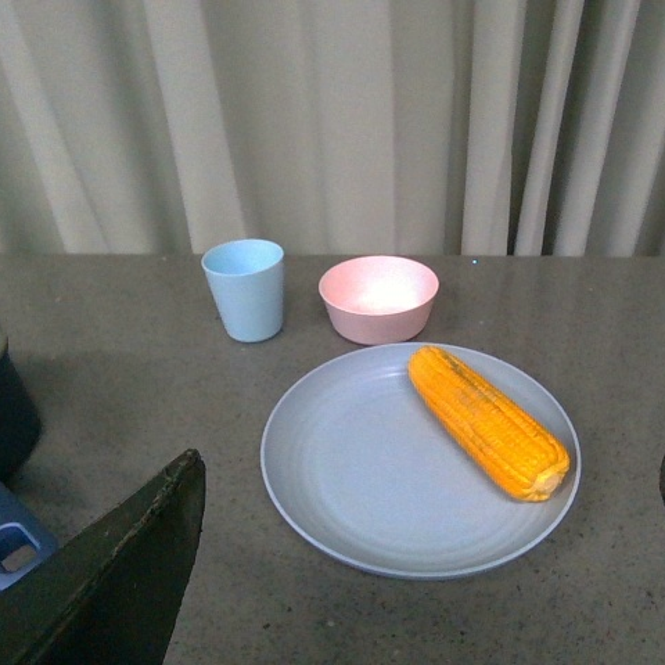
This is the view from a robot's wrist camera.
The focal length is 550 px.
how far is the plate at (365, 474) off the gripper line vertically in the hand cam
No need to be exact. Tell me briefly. Looks like 21 cm down.
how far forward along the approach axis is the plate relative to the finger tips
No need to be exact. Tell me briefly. The plate is 22 cm ahead.
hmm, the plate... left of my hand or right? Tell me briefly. Left, that's it.
